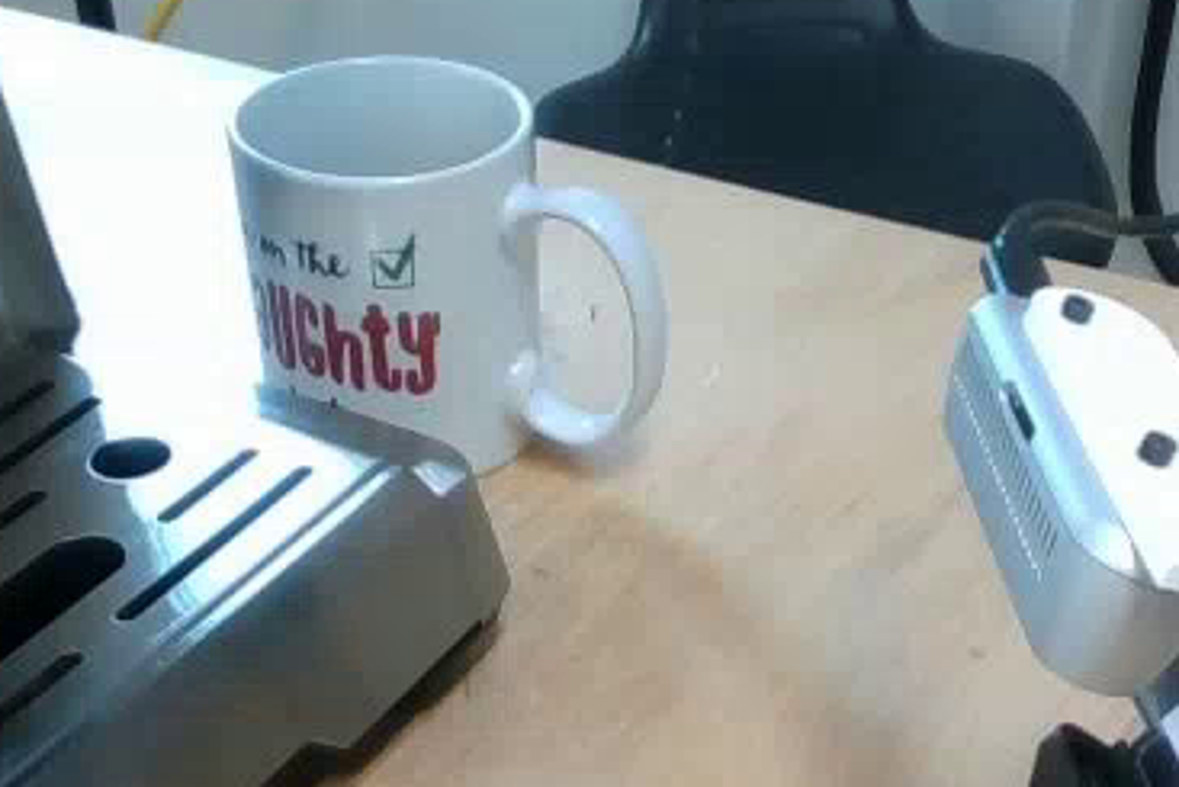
the black chair observed depth: 119.3 cm
the white mug observed depth: 50.2 cm
Euclidean the white mug @ [412, 248]–the black chair @ [798, 11]: 76.7 cm
the white mug width, estimated: 10.5 cm
